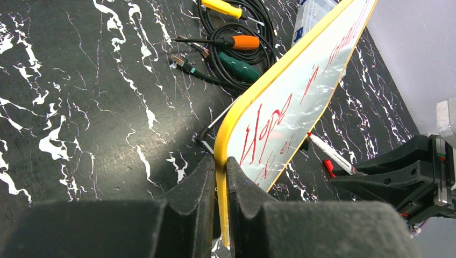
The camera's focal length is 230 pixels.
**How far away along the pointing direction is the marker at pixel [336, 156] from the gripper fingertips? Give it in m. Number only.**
0.083

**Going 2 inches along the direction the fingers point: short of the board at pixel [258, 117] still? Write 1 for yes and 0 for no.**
0

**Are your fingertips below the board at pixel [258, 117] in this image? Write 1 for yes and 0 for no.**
1

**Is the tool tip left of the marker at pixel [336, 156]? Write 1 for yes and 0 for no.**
1

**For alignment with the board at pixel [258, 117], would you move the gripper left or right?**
right

